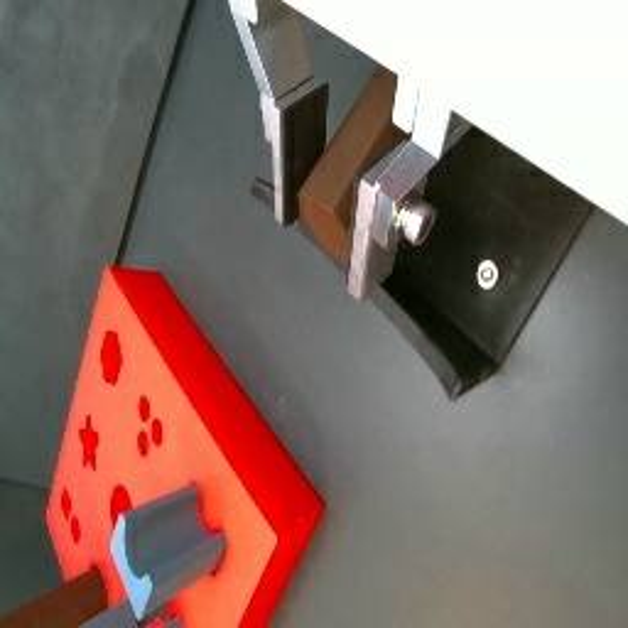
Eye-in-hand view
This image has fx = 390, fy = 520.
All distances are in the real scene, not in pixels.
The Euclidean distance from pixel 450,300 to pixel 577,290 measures 5.5 cm.
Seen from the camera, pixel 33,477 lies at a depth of 47.5 cm.
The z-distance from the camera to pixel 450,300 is 19.9 cm.
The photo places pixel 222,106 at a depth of 31.3 cm.
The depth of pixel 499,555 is 19.1 cm.
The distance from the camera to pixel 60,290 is 40.1 cm.
